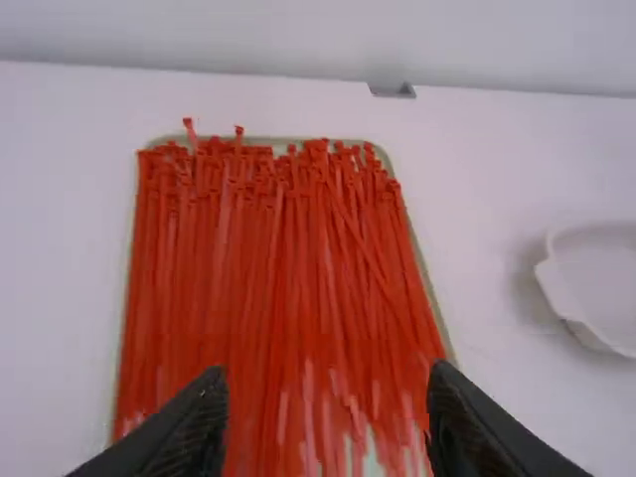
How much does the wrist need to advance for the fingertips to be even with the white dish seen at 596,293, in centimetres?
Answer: ~26.6 cm.
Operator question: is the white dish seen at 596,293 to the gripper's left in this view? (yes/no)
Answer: No.
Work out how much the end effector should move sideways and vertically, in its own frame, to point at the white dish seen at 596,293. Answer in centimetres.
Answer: 28.1 cm to the right, then 15.1 cm down.
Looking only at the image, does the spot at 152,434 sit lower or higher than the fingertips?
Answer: Lower.
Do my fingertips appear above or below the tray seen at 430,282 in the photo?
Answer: Below.
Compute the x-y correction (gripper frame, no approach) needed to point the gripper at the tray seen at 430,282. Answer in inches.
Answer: 3.8 in to the right, then 4.8 in down.
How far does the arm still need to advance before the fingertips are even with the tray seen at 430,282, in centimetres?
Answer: ~24.0 cm.
